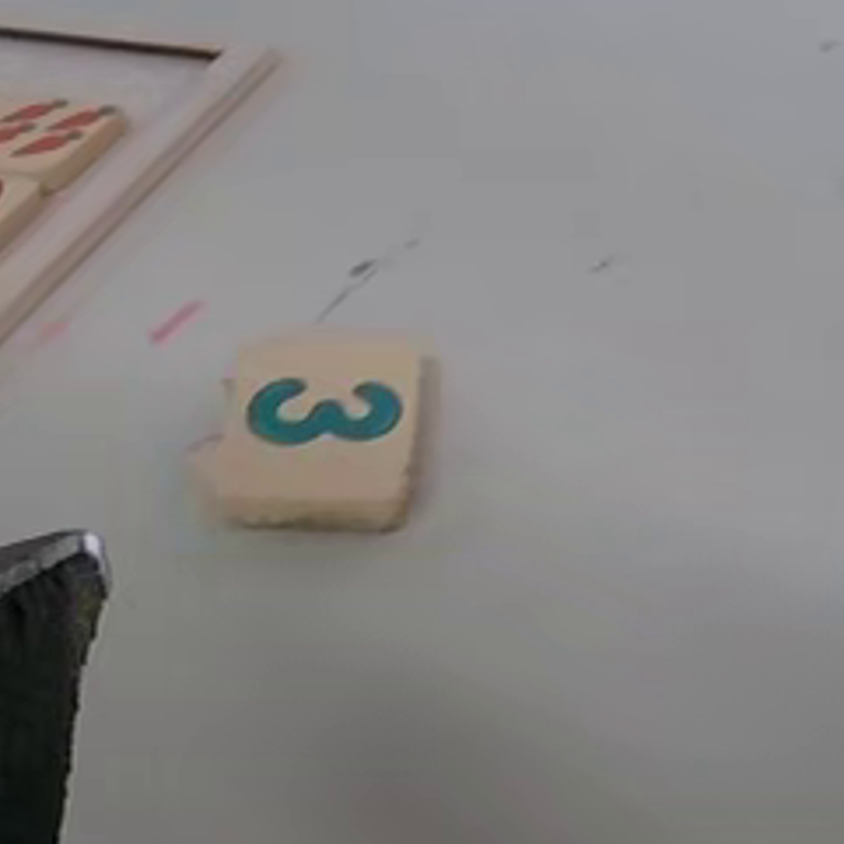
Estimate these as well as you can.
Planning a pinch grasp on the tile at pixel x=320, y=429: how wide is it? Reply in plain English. The real width of the tile at pixel x=320, y=429 is roughly 0.027 meters.
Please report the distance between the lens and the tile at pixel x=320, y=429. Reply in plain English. The depth at the tile at pixel x=320, y=429 is 0.186 meters.
